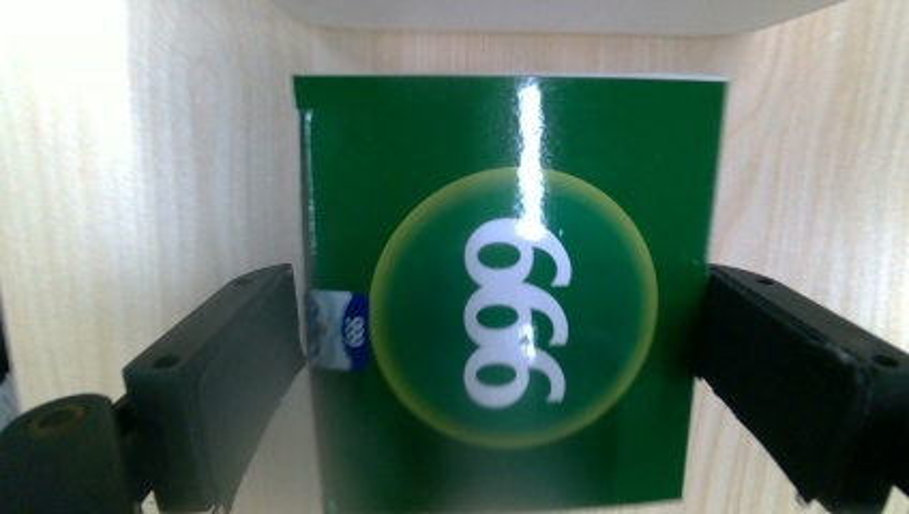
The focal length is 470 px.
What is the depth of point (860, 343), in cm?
6.4
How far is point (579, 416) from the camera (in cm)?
9.1
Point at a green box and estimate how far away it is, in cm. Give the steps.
Position in the image: (509, 198)
Opposite edges: (309, 294), (702, 294)
Span in pixels = 702 - 309 = 393 px
Actual span: about 6.8 cm
Depth = focal length * actual span / span in pixels = 470 * 6.8 / 393 = 8.1 cm
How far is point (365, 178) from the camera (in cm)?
8.1
